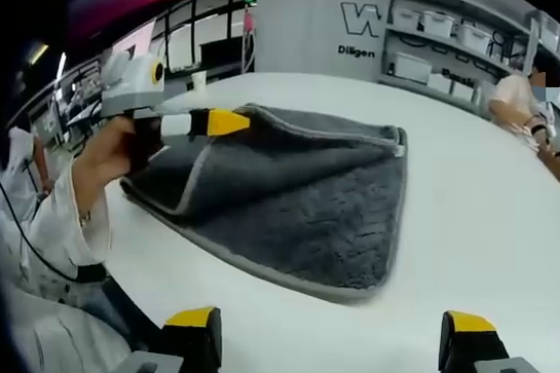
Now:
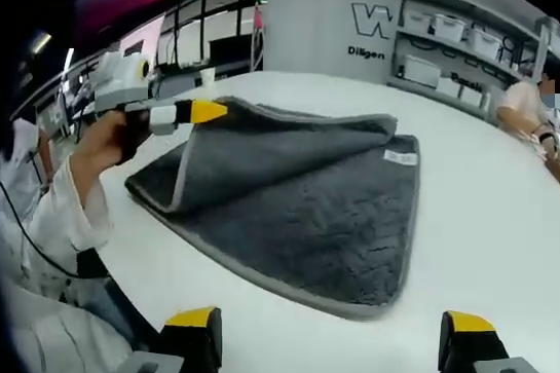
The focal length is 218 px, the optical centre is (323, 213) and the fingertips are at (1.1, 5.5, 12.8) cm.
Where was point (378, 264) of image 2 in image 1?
[366, 248]
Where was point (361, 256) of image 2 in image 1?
[348, 241]
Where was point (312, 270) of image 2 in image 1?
[300, 256]
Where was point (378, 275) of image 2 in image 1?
[366, 259]
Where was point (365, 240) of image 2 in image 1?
[352, 227]
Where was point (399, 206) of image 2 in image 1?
[386, 194]
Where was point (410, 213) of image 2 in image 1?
[398, 201]
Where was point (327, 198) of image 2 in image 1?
[315, 188]
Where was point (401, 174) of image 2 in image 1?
[388, 164]
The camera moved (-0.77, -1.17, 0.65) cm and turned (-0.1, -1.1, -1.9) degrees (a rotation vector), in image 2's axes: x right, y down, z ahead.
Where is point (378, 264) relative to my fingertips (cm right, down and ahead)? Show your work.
Match in image 1: (366, 248)
Lens distortion: too large to triangulate
Depth by eye ≈ 18.3 cm
Right of the camera ≈ 4.9 cm
Down from the camera ≈ 4.5 cm
Offset = (right, down, depth) - fingertips = (4.9, 4.5, 18.3) - (1.1, 5.5, 12.8) = (3.8, -1.0, 5.5) cm
Between the fingers? no
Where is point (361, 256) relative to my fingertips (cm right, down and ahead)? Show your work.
Match in image 1: (348, 241)
Lens distortion: small
With the camera's turn undone = (348, 241) rotated by (0.1, 1.1, 1.9) degrees = (351, 242)
Shift in y = 242 - 256 = -14 px
Pixels from centre = 242 - 213 = 29 px
Depth = (focal length · move down - pixels from centre · move ahead) / shift = (218 · (-1.17) - 29 · 0.65) / (-14) = (-255.06 - 18.85) / (-14) = -273.91 / (-14) = 19.6 cm
Right of the camera ≈ 3.5 cm
Down from the camera ≈ 4.0 cm
Offset = (right, down, depth) - fingertips = (3.5, 4.0, 19.6) - (1.1, 5.5, 12.8) = (2.4, -1.5, 6.8) cm
Between the fingers? no
